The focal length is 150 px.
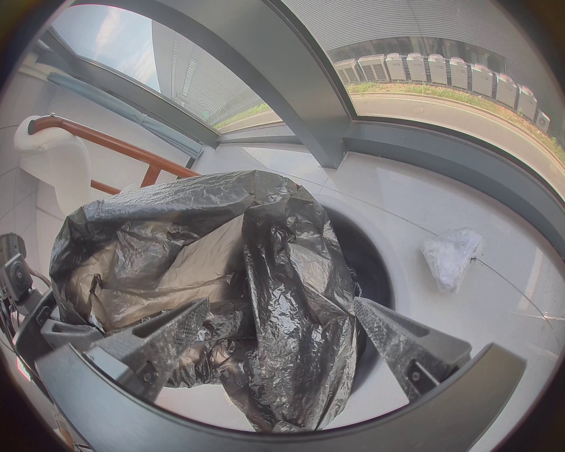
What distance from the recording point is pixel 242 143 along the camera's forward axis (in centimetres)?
95.9

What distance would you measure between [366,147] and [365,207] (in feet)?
0.537

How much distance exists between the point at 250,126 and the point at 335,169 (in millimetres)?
675

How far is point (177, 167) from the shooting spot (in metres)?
0.296

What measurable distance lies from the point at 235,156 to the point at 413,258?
3.500 ft

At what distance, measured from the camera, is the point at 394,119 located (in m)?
0.273

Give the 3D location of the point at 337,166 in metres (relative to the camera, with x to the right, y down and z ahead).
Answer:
(0.161, -0.171, 0.409)

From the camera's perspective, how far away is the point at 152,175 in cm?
27.2

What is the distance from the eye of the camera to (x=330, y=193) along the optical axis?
41.0cm

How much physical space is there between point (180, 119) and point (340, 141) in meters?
1.535

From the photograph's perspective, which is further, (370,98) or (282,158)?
(282,158)

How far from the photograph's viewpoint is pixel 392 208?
0.293m

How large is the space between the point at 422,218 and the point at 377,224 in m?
0.098

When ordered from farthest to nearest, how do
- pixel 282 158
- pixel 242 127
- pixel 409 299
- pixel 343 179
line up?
1. pixel 242 127
2. pixel 282 158
3. pixel 343 179
4. pixel 409 299

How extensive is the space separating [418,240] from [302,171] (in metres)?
0.399

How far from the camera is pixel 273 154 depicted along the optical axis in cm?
65.5

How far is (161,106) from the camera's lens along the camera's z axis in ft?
3.084

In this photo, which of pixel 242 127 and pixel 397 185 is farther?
pixel 242 127

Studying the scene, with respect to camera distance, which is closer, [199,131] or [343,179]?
[343,179]

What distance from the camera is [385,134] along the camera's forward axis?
0.289 meters

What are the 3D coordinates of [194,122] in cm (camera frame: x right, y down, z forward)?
(-82.5, -98.3, 116.9)

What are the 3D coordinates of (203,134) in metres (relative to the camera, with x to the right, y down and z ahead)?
(-0.765, -0.898, 1.266)

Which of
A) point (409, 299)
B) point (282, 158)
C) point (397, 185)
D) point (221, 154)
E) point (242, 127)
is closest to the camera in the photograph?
point (409, 299)
